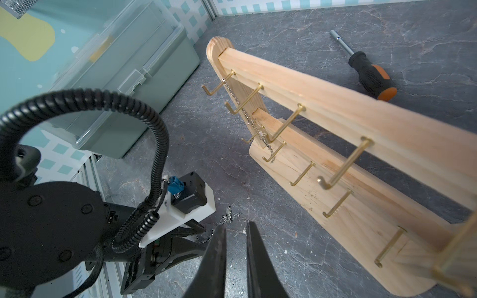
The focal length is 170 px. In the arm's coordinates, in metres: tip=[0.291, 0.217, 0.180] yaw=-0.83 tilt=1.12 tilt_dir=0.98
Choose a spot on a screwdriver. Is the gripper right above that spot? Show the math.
Screwdriver: at (375, 80)
Going straight down, the gripper lands at: (290, 255)
Error right in the image ≈ 0.168 m
Error up in the image ≈ 0.206 m
Image right, in the arm's axes = (cos(yaw), sin(yaw)) = (cos(-0.83), sin(-0.83)) = (0.675, -0.738)
Image up, in the arm's axes = (-sin(yaw), cos(yaw)) = (0.738, 0.675)
Move = error right × image right + error up × image up = 0.168 × (0.675, -0.738) + 0.206 × (0.738, 0.675) = (0.265, 0.015) m
New position = tip + move = (0.291, 0.217) + (0.265, 0.015) = (0.556, 0.232) m
Length of the move = √(0.265² + 0.015²) = 0.265 m
Lined up (within 0.02 m)? 0.265 ≥ 0.02, so no
